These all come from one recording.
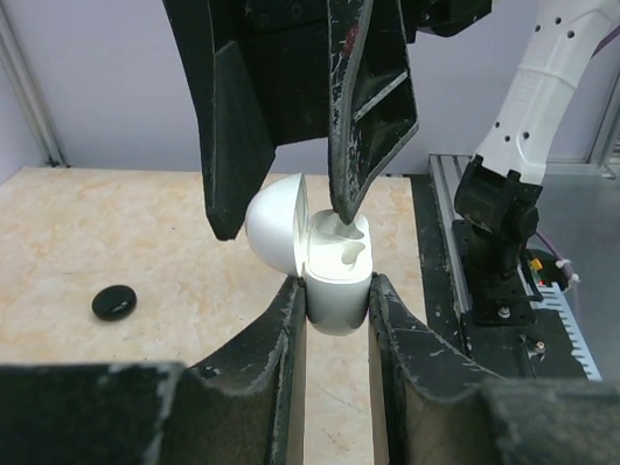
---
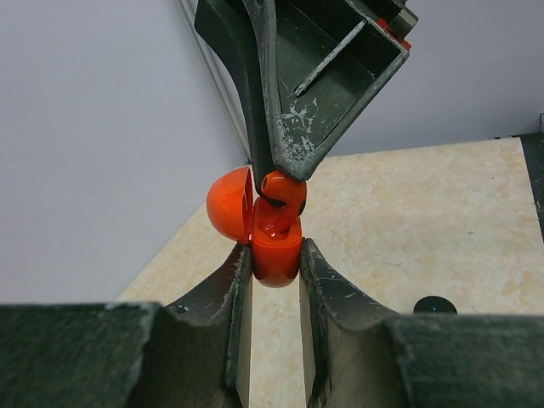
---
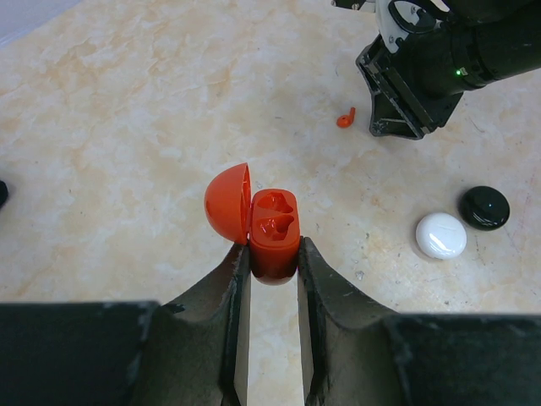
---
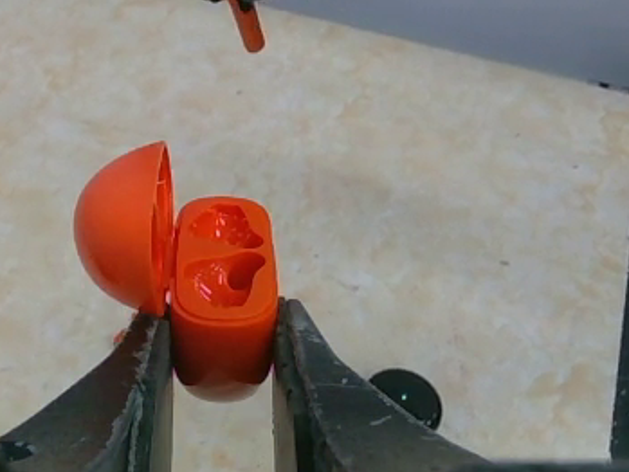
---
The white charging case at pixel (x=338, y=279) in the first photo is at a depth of 13 centimetres.
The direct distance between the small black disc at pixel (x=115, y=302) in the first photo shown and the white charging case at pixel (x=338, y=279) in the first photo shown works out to 48 centimetres.
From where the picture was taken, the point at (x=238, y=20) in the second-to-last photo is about 46 centimetres away.
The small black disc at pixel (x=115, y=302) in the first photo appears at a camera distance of 55 centimetres.
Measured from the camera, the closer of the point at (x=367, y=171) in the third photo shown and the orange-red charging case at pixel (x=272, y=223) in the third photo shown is the orange-red charging case at pixel (x=272, y=223) in the third photo shown.
